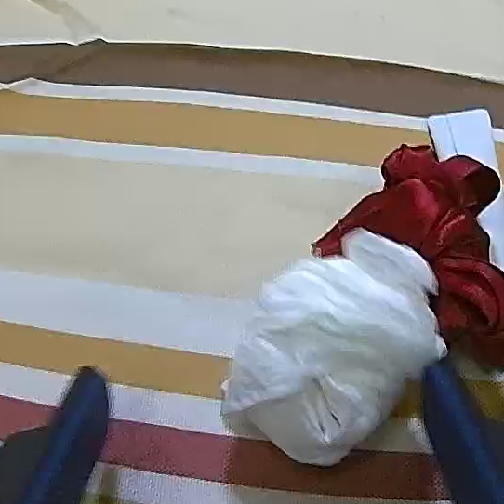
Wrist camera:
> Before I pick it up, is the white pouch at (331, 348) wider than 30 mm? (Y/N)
Y
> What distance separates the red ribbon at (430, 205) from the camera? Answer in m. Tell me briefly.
Relative to the camera, the red ribbon at (430, 205) sits at a depth of 0.139 m.
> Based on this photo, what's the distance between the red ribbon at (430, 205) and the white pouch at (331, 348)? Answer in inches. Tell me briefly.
Between the red ribbon at (430, 205) and the white pouch at (331, 348), the distance is 1.9 in.
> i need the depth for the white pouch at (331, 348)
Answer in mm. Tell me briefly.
The camera sees the white pouch at (331, 348) at a depth of 110 mm.
